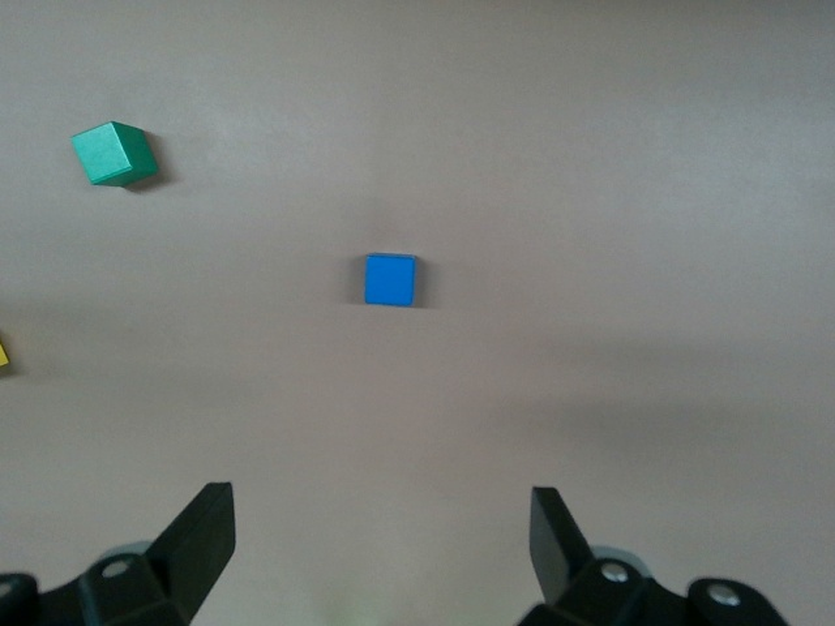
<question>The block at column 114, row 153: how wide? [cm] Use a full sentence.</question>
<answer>To grasp the block at column 114, row 153, the gripper must open about 6.5cm.</answer>
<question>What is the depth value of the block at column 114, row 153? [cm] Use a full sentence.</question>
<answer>Measured from the camera, the block at column 114, row 153 is 49.7cm away.</answer>
